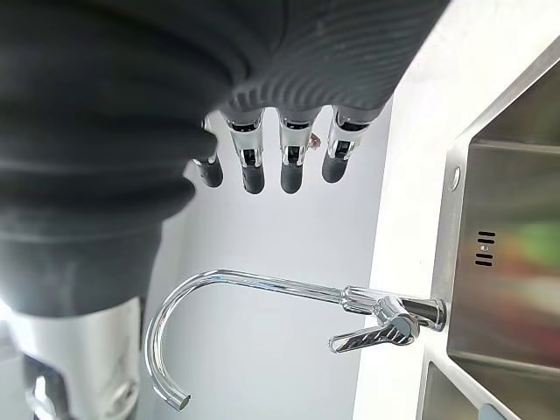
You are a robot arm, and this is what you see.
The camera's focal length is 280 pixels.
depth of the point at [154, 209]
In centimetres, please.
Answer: The depth is 5.9 cm.
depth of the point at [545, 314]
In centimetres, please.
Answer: The depth is 38.9 cm.
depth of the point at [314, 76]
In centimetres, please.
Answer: The depth is 7.7 cm.
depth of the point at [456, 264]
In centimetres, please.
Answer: The depth is 42.6 cm.
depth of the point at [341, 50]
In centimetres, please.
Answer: The depth is 6.8 cm.
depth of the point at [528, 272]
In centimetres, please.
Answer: The depth is 40.1 cm.
